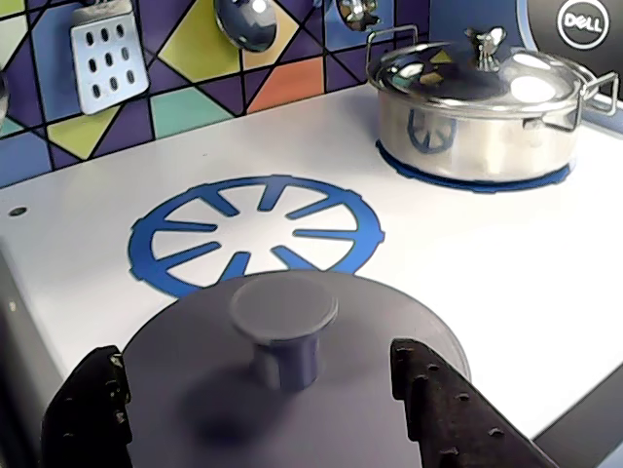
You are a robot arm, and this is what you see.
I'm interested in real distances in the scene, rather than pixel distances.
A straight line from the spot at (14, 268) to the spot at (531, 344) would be 19cm long.
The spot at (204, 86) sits 36cm from the camera.
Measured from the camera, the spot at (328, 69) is 40cm away.
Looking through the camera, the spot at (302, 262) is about 23cm away.
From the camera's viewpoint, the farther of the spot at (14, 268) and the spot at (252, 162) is the spot at (252, 162).
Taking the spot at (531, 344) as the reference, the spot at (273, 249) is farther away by 5cm.
